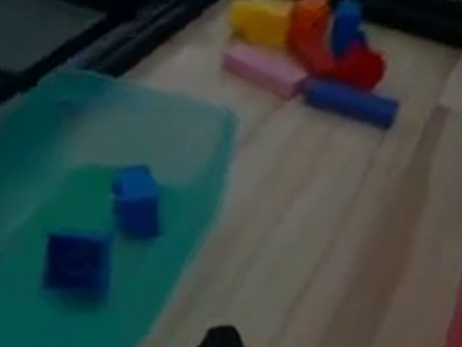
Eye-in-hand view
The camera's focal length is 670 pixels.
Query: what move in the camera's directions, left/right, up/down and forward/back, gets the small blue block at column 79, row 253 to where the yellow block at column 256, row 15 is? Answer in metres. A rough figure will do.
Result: 0.08 metres right, 0.22 metres up and 0.25 metres forward
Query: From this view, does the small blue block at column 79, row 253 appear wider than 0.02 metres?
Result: Yes
